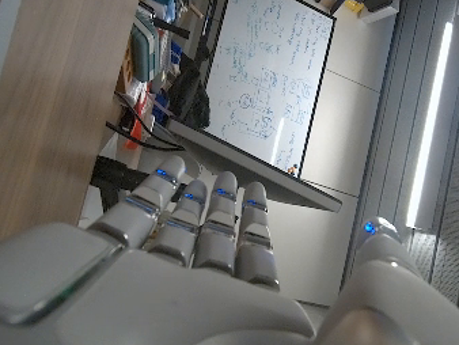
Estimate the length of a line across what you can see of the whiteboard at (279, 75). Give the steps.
Real span ~ 75.8 cm
Opposite edges: (213, 60), (319, 85)
Apparent span = sqrt((319 - 213)**2 + (85 - 60)**2) = 109 px
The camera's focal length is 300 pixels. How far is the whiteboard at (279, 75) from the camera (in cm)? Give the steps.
Distance = focal length * real span / apparent span = 300 * 75.8 / 109 = 208.6 cm
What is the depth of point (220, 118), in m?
1.989
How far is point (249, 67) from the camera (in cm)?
203.5
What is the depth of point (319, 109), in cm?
243.3
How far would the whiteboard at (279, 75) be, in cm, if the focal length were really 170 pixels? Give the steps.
Distance = focal length * real span / apparent span = 170 * 75.8 / 109 = 118.2 cm
